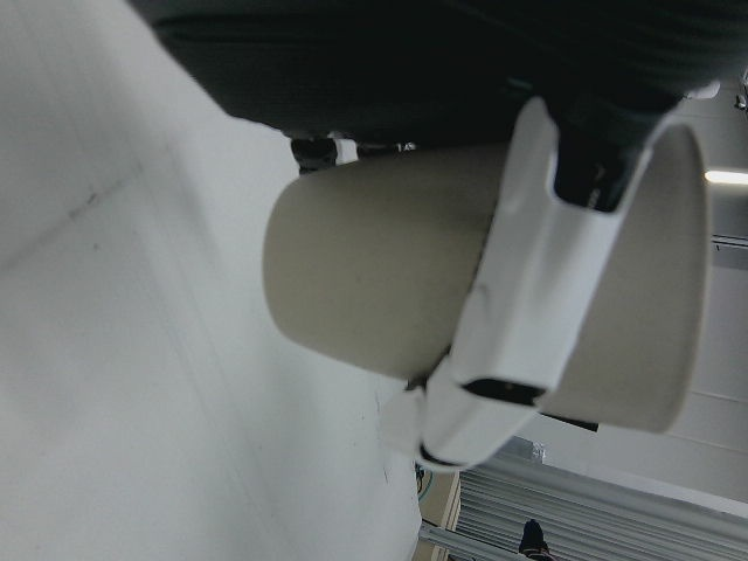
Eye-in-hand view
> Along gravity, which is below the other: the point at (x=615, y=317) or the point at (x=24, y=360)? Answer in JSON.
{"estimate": "point at (x=24, y=360)"}
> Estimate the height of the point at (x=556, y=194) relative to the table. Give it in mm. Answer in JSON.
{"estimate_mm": 239}
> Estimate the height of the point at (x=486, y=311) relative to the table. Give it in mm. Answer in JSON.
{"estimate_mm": 231}
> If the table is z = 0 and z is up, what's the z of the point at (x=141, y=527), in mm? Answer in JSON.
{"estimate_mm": 0}
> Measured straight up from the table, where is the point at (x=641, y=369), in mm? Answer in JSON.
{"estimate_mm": 260}
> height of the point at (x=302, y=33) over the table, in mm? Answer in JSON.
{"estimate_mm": 192}
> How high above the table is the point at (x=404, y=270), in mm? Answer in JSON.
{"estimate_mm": 207}
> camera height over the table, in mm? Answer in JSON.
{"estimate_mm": 245}
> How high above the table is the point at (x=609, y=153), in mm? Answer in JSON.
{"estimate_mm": 246}
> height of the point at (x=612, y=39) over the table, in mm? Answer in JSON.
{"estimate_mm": 243}
